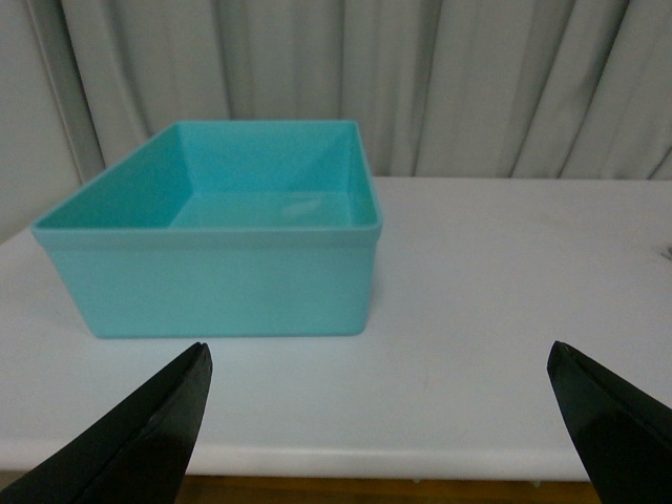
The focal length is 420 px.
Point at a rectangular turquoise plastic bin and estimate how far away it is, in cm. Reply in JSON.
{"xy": [269, 214], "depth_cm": 55.2}
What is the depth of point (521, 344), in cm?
34.6
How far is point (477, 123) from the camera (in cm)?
59.8
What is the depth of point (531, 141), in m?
0.608
